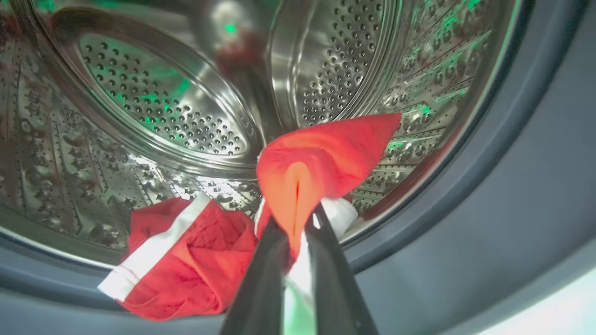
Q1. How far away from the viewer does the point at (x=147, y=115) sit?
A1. 37.0 cm

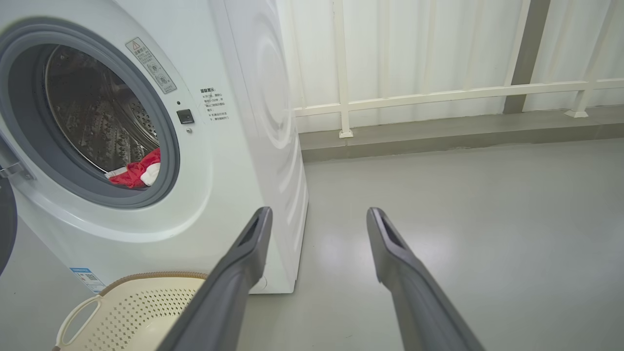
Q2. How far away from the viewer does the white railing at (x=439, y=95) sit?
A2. 122.9 cm

